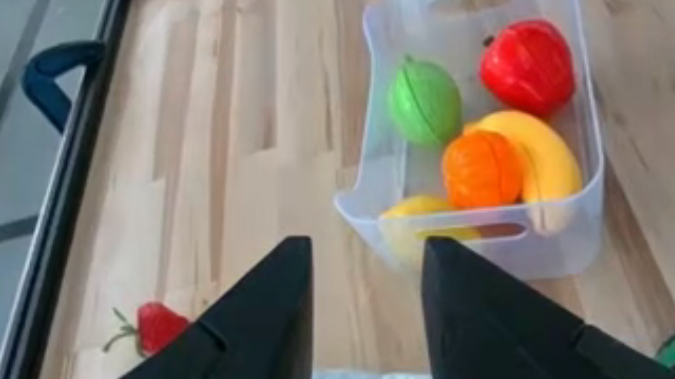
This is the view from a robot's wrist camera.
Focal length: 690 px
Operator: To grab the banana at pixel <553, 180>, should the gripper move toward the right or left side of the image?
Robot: right
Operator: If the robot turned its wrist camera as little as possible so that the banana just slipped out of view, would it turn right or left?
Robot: left
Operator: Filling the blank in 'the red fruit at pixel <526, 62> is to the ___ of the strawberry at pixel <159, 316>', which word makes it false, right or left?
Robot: left
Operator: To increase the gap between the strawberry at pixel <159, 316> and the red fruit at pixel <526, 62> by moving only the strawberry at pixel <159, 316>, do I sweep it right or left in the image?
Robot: left
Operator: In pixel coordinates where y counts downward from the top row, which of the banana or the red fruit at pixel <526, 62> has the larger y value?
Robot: the banana
